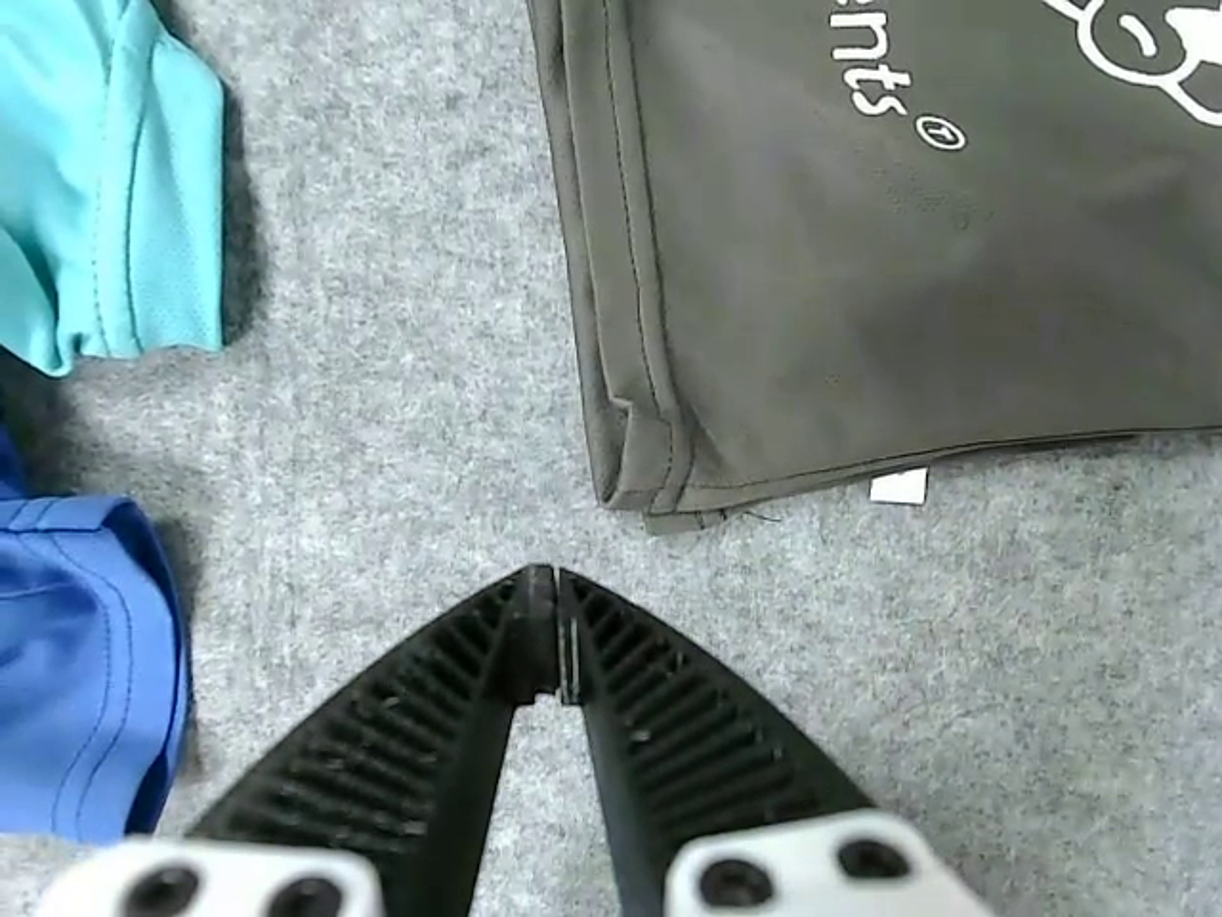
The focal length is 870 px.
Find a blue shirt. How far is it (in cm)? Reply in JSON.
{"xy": [77, 669], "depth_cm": 22.5}
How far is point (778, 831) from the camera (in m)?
0.078
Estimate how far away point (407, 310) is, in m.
0.221
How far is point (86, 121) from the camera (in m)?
0.197
